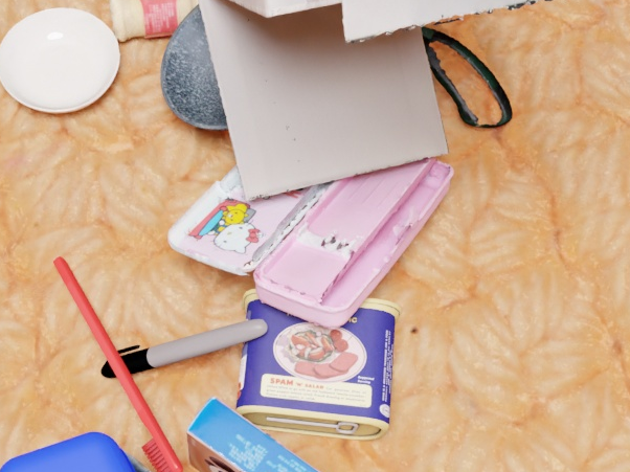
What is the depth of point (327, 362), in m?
0.675
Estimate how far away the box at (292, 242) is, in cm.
72.6
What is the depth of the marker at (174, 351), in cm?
70.4
